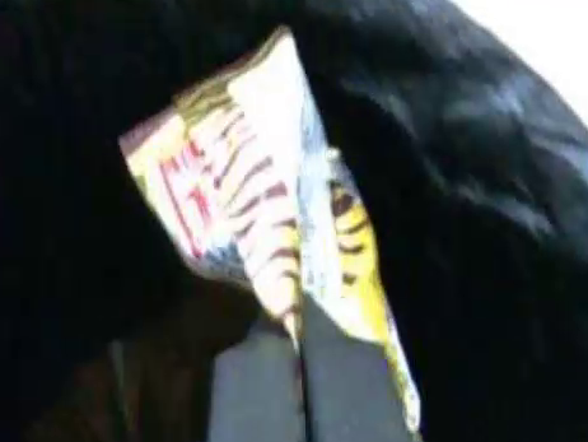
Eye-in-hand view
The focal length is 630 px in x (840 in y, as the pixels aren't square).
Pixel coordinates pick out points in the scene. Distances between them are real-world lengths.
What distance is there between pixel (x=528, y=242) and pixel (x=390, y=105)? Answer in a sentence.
I get 41 mm.
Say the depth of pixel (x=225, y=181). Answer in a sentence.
The depth is 128 mm.
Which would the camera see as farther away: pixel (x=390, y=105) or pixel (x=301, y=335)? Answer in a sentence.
Pixel (x=390, y=105) is further away.
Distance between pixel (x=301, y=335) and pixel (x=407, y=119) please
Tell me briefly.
Straight line: 59 mm.
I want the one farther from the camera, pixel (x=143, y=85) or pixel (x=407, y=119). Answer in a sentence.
The farther one is pixel (x=143, y=85).
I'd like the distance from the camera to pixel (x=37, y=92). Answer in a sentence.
Pixel (x=37, y=92) sits about 181 mm away.
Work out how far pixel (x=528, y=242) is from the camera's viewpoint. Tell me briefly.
Estimated at 144 mm.
